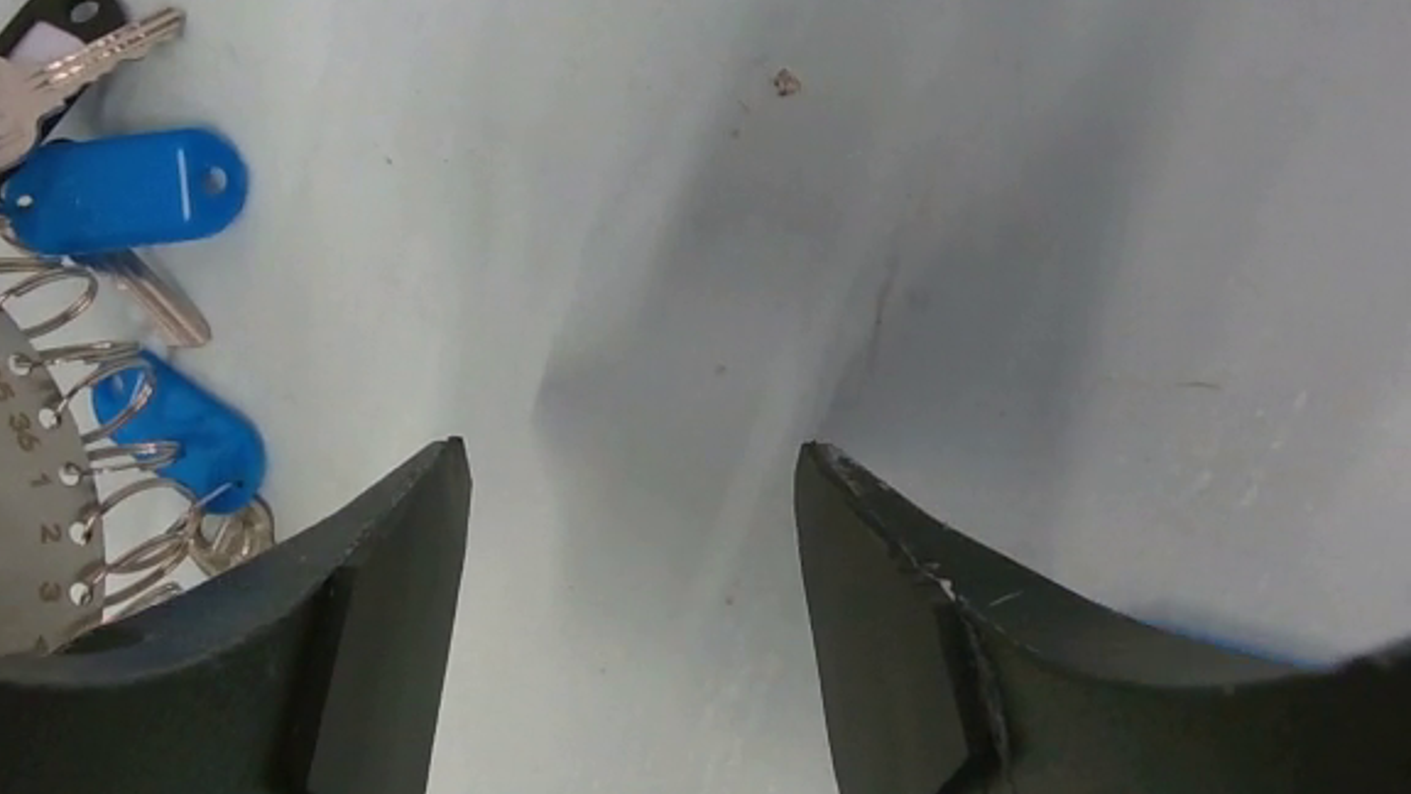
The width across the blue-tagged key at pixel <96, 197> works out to 2.1 centimetres.
